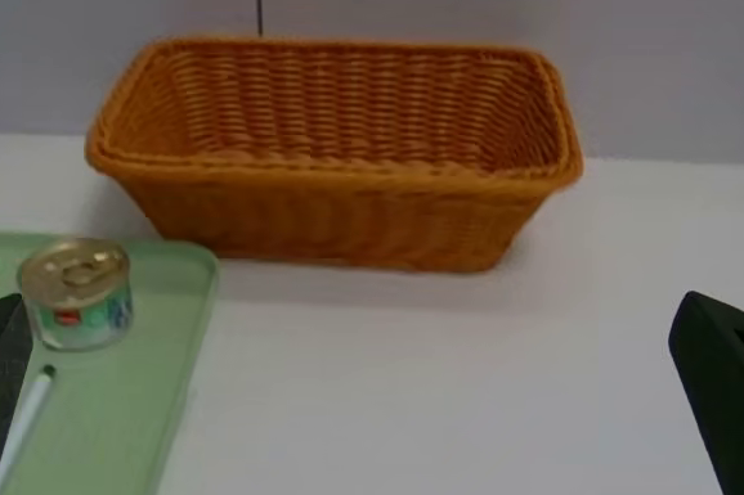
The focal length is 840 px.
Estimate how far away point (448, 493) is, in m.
0.404
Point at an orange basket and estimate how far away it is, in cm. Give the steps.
Location: (426, 181)
Opposite edges: (88, 145), (582, 162)
Span in pixels = √((582 − 88)² + (162 − 145)²) = 494 px
Actual span ≈ 28.4 cm
Distance = focal length × actual span / span in pixels = 840 × 28.4 / 494 = 48.3 cm
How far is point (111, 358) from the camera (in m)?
0.475
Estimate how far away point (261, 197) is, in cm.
48.7
